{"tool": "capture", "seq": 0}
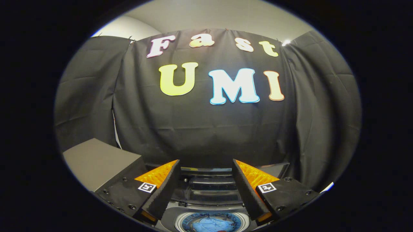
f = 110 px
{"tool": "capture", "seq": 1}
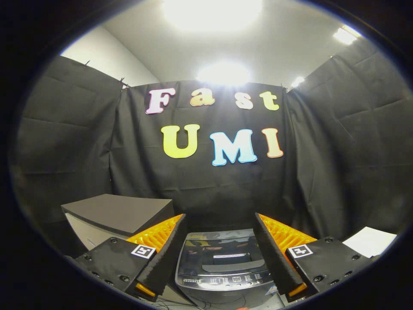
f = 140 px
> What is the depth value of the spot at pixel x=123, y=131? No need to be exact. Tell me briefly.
Roughly 106 cm from the viewpoint.
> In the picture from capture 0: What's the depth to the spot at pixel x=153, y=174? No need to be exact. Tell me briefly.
Looks like 9 cm.
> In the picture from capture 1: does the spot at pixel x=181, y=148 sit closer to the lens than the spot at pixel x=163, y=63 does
yes
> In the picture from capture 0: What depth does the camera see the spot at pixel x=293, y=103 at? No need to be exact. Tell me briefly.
64 cm from the camera.
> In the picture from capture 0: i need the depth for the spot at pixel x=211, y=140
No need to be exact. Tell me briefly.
Approximately 69 cm.
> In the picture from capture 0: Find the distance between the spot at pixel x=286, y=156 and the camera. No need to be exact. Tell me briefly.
About 69 cm.
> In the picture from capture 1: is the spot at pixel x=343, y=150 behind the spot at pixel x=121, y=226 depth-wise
yes
